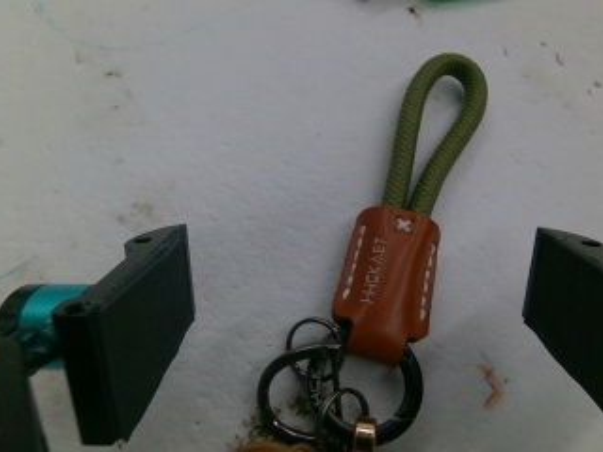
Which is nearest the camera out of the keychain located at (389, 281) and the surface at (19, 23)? keychain located at (389, 281)
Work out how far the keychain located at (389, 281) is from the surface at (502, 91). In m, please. 0.091
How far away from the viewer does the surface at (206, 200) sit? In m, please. 0.122
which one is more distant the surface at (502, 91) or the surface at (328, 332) surface at (502, 91)
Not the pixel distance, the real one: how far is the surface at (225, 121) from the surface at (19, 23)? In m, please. 0.086
